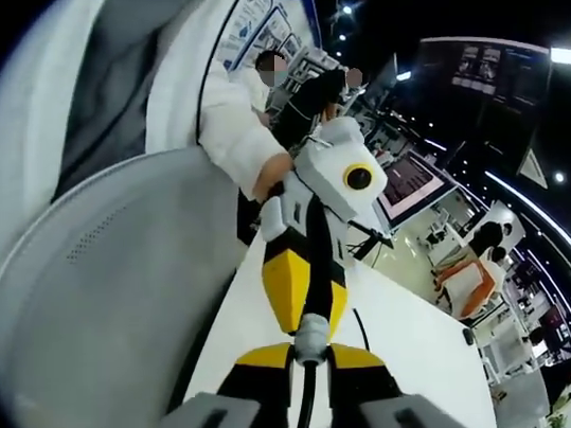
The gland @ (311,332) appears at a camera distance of 12.0 cm.
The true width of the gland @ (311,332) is 1.9 cm.
